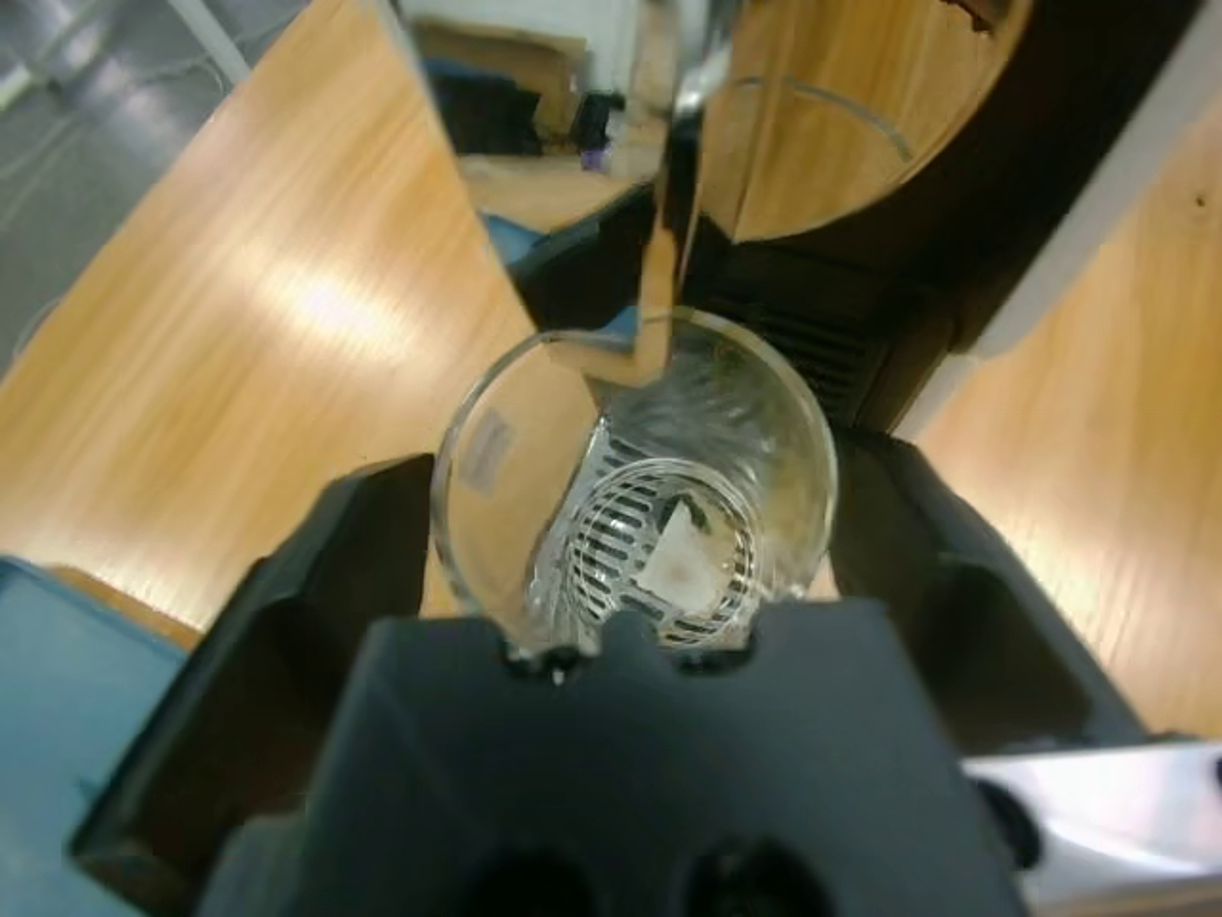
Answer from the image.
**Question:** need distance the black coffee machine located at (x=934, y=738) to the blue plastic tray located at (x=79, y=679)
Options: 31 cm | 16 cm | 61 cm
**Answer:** 31 cm

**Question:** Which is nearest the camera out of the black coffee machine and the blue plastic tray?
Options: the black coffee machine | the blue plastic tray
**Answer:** the black coffee machine

